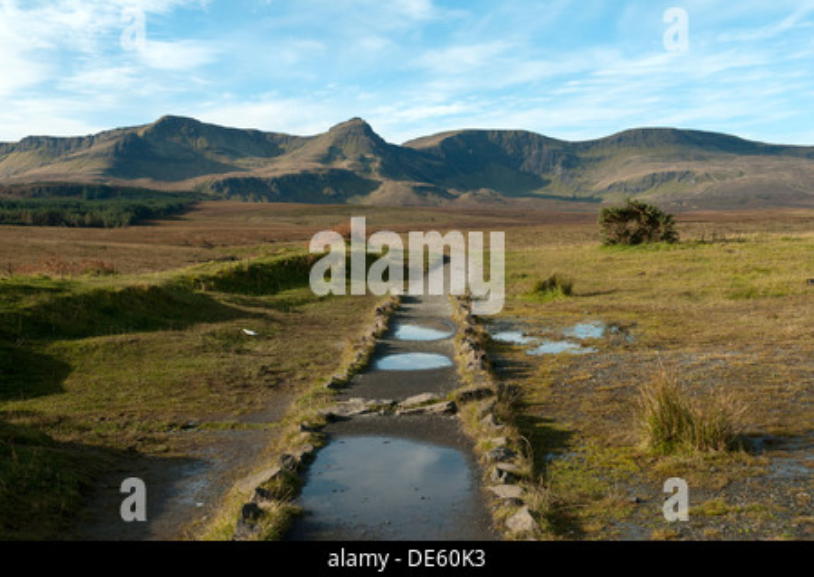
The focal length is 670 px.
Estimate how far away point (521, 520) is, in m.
6.863
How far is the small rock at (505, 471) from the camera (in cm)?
832.4
